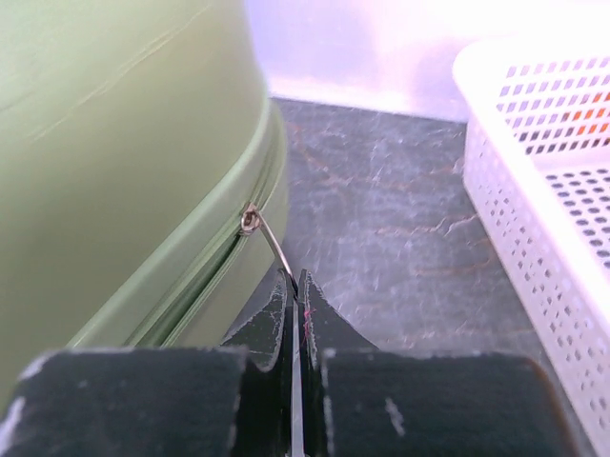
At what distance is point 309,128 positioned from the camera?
371 mm

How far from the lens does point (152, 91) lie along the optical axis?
12.1cm

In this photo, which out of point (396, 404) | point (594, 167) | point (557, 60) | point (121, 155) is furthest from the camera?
point (594, 167)

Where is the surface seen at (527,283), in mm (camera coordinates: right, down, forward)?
(143, 34, 236)

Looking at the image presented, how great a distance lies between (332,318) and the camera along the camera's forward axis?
9.6cm

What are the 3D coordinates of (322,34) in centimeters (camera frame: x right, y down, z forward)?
(1.8, -18.5, 35.1)

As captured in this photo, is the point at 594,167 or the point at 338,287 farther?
the point at 594,167

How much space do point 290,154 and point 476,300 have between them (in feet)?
0.665

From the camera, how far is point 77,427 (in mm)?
30

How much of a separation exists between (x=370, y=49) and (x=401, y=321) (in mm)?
252

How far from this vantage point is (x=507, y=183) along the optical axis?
22.5cm

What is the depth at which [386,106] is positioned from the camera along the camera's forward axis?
0.383 meters

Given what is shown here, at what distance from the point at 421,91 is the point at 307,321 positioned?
0.344 meters

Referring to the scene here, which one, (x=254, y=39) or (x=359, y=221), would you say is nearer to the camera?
(x=359, y=221)

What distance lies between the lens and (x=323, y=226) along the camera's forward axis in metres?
0.312

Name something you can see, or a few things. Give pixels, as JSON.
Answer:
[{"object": "luggage", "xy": [105, 143]}]

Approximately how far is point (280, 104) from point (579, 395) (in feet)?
1.118

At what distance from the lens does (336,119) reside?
1.233 ft
